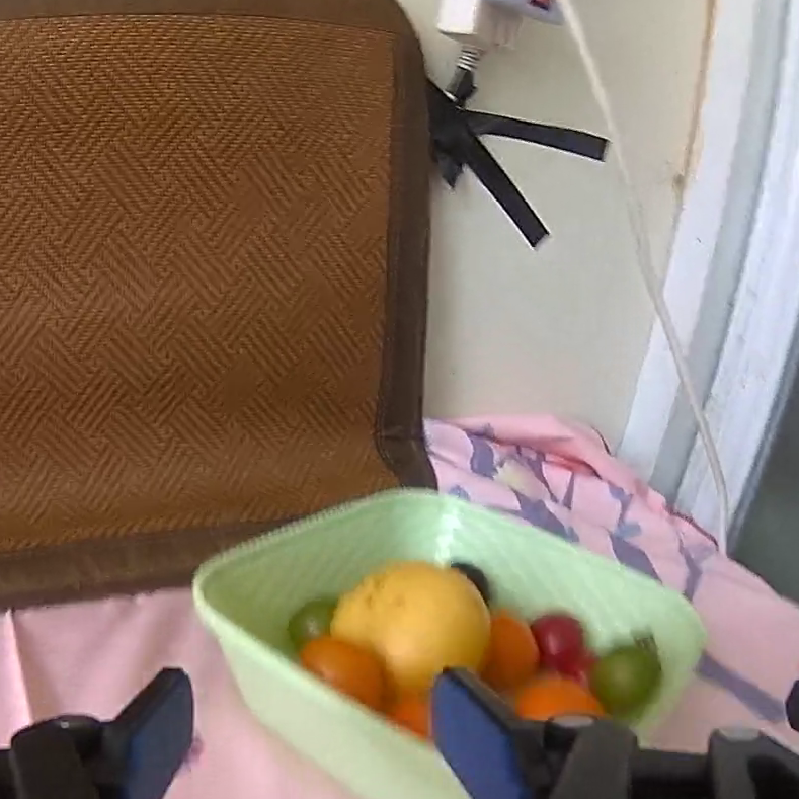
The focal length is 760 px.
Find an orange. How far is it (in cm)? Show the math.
Pixel: (335, 660)
Opposite edges: (306, 644), (388, 690)
Apparent size = sqrt((388 - 306)**2 + (690 - 644)**2) = 94 px
Physical size ~ 3.3 cm
Depth = focal length * physical size / apparent size = 760 * 3.3 / 94 = 26.7 cm
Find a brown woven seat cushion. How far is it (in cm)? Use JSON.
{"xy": [93, 231], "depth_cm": 36.7}
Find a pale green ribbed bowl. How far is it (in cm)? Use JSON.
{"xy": [245, 591], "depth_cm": 31.0}
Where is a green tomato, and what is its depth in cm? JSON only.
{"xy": [313, 615], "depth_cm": 32.2}
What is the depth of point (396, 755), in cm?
22.6
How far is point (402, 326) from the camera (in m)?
0.463
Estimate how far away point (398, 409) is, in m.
0.492
